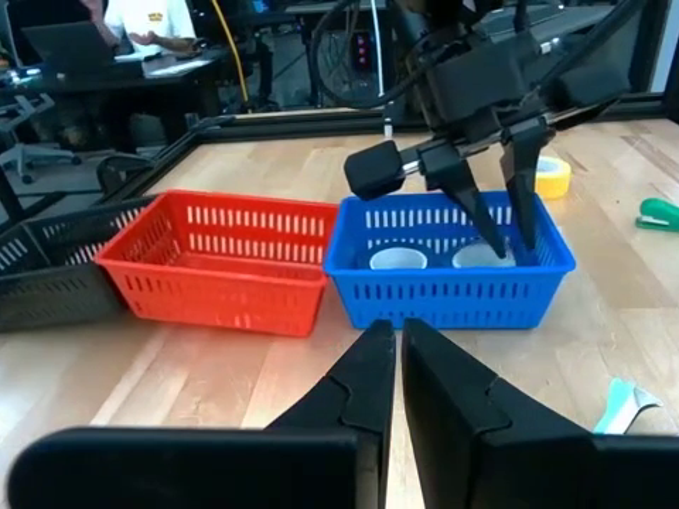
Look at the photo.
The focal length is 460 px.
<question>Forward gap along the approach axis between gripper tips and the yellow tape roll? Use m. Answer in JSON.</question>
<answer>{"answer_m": 0.376}</answer>
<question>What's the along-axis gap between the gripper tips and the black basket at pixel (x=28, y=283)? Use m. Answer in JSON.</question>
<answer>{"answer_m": 0.191}</answer>
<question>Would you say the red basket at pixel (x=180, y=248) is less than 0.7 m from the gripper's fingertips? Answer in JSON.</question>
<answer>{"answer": true}</answer>
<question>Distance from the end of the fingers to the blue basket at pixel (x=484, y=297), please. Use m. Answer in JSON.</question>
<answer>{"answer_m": 0.196}</answer>
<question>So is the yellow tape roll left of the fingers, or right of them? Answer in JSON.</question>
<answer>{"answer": "right"}</answer>
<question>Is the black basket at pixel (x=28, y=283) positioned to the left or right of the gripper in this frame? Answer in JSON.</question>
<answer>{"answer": "left"}</answer>
